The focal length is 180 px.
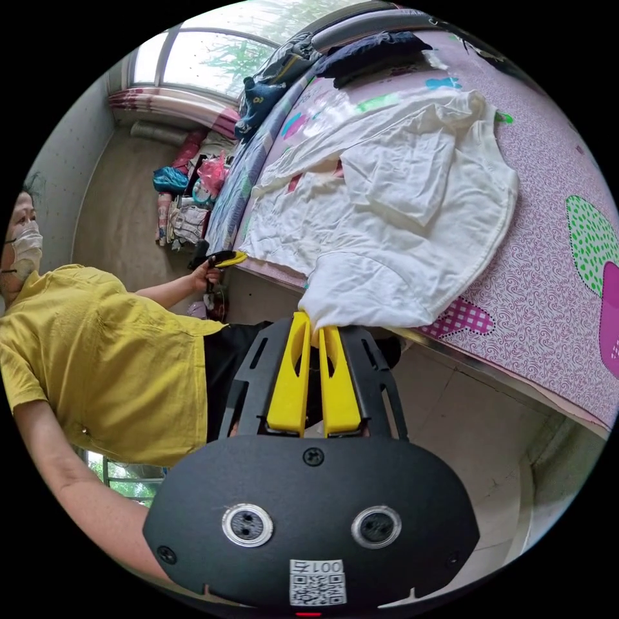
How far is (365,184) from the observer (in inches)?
10.43

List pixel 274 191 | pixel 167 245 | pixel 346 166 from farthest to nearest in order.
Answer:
1. pixel 167 245
2. pixel 274 191
3. pixel 346 166

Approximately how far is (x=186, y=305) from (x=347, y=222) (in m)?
3.30

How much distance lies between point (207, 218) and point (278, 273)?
156.9 centimetres

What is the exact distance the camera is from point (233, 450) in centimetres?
4.4

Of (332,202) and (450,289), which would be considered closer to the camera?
(450,289)

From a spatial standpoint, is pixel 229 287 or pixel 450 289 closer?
pixel 450 289

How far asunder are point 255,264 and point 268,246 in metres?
0.10

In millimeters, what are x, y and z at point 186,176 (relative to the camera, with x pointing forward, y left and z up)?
(1664, 1695, 1892)

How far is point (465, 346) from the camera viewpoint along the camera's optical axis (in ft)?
0.57

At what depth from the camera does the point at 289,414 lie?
0.206 ft

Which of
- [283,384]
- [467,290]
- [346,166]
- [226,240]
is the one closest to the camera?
[283,384]

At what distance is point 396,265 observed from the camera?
231 mm

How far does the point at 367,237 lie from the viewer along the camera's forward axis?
275 millimetres

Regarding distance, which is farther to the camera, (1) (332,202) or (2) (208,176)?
(2) (208,176)

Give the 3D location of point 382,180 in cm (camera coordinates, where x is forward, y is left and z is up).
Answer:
(22.5, -11.0, 21.2)

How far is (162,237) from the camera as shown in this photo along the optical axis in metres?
1.89

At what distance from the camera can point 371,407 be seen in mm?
63

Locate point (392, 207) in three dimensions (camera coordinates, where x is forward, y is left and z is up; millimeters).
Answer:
(224, -118, 160)

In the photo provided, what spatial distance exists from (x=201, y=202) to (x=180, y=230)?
14.52 inches

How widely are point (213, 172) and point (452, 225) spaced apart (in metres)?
1.85

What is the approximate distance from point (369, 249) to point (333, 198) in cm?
16.4

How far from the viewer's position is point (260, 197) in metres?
0.65
